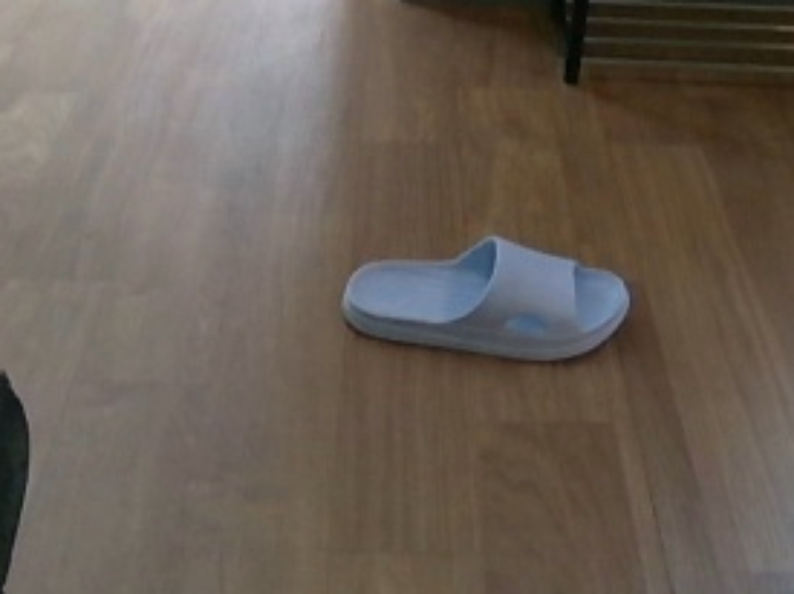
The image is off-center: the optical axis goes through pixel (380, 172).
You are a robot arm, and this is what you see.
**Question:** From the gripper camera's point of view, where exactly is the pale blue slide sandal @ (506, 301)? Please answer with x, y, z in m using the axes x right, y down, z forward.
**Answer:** (0.094, 0.096, 0.858)

